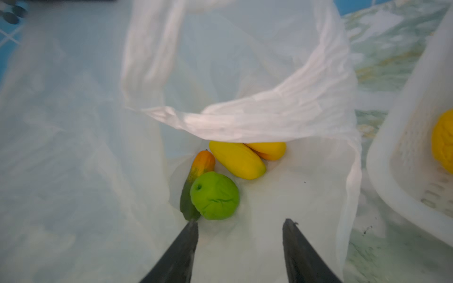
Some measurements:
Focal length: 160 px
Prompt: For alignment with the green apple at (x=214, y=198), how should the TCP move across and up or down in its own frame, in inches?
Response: Left by 1.4 inches; down by 4.2 inches.

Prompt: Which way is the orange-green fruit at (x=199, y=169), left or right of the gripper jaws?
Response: Left.

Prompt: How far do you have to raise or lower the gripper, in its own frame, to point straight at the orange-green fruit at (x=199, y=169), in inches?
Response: Down by 4.0 inches.

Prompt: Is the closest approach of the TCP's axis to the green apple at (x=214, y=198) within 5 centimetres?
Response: No.

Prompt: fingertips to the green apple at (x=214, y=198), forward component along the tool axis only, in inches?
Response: ~4.7 inches.

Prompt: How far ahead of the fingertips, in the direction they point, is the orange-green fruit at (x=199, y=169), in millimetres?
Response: ~185 millimetres.

